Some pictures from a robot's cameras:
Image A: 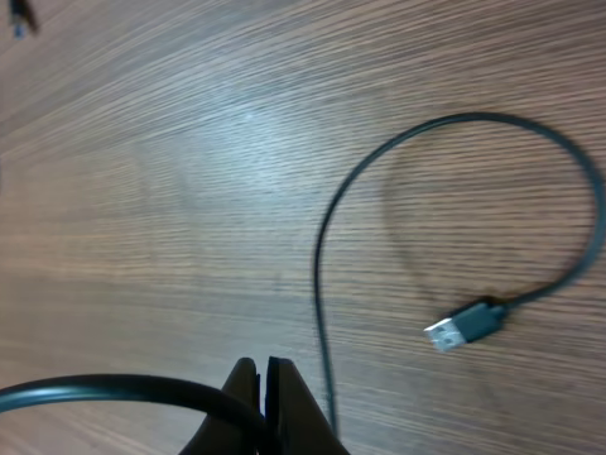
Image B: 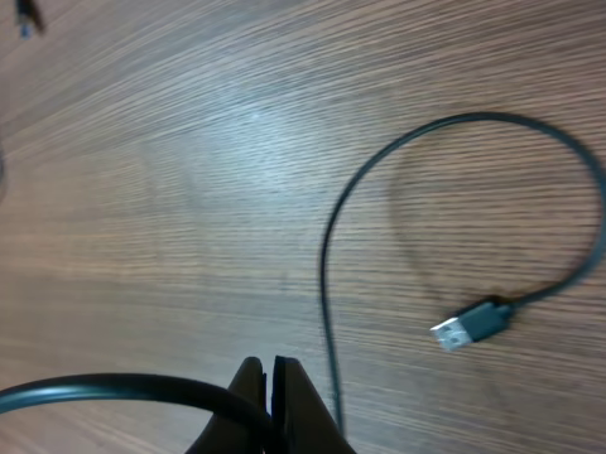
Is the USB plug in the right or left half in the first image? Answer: right
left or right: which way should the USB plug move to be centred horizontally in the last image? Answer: left
